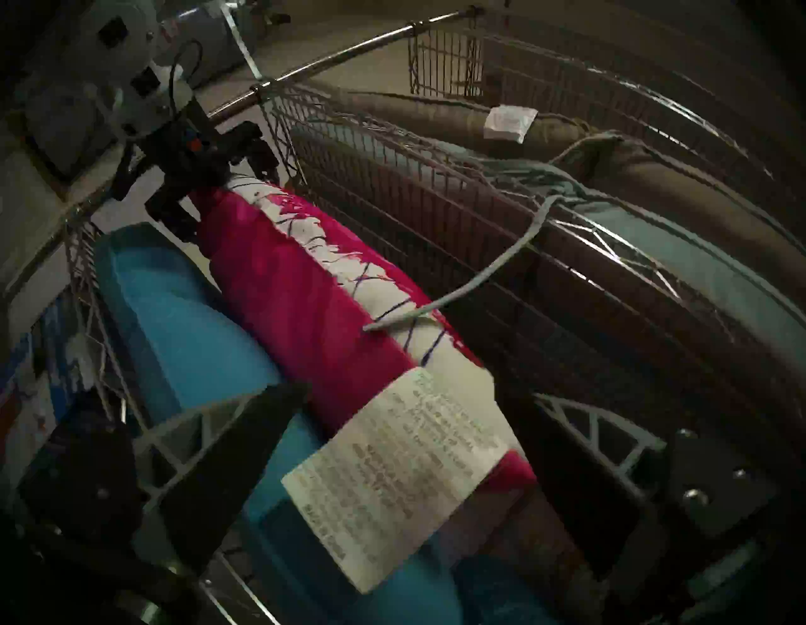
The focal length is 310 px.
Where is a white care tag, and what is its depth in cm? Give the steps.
Location: (395, 472)
Edge pixels: (320, 540), (465, 411)
Apparent size = sqrt((465 - 320)^2 + (540 - 411)^2) = 194 px
Actual size: about 9.2 cm
Depth = focal length * actual size / apparent size = 310 * 9.2 / 194 = 14.7 cm
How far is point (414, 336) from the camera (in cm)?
20.3
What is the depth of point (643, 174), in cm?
30.9
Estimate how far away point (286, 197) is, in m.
0.308
